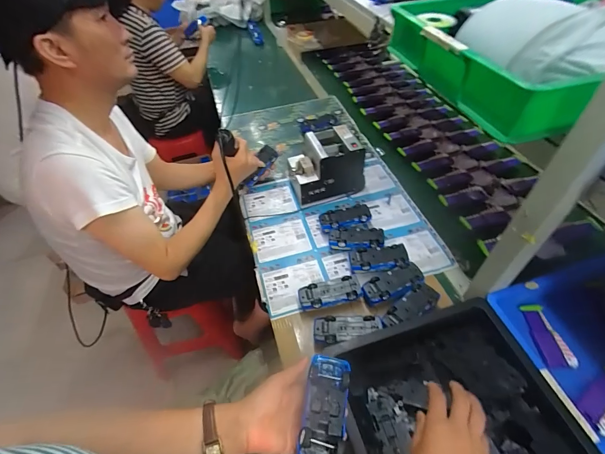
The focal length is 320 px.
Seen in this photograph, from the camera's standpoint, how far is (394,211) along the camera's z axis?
2.846 ft

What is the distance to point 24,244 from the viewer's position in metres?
1.807

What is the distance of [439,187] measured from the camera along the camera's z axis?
2.956 feet

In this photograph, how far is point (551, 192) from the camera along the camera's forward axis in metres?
0.438

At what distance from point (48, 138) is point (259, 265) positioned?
0.475 m

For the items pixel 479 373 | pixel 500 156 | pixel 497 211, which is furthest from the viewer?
pixel 500 156

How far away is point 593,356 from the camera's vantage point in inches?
23.76

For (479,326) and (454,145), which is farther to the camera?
(454,145)

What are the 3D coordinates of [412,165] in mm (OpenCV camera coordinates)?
(332, -184, 974)

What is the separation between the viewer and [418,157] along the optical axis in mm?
997

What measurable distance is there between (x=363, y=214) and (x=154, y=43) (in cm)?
109.9

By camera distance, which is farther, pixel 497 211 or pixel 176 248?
pixel 497 211

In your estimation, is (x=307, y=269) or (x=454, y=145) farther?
(x=454, y=145)

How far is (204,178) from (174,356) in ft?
2.214

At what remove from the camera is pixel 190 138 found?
5.106 feet

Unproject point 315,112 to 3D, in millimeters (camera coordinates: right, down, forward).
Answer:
(50, -443, 1242)

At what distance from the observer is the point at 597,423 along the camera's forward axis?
20.66 inches

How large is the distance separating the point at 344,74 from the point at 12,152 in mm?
1472

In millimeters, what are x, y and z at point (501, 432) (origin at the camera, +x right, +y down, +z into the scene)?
(311, 320, 503)

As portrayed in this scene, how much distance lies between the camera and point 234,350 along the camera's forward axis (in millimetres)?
1212

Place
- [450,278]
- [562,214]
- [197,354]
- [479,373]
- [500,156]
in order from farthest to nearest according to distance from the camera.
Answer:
[197,354]
[500,156]
[450,278]
[479,373]
[562,214]

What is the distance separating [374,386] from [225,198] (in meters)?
0.496

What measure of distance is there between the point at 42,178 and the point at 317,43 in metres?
1.359
